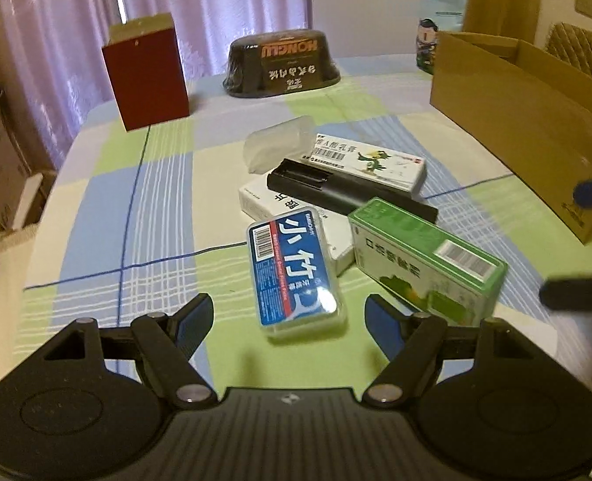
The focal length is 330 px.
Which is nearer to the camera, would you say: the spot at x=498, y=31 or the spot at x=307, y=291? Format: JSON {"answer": "spot at x=307, y=291"}
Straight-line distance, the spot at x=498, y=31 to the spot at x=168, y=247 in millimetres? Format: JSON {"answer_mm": 999}
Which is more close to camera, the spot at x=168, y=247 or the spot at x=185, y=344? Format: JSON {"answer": "spot at x=185, y=344"}
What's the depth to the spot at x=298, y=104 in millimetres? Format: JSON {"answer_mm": 468}
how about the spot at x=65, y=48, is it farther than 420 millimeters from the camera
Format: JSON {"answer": true}
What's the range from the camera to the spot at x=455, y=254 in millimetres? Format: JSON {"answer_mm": 180}
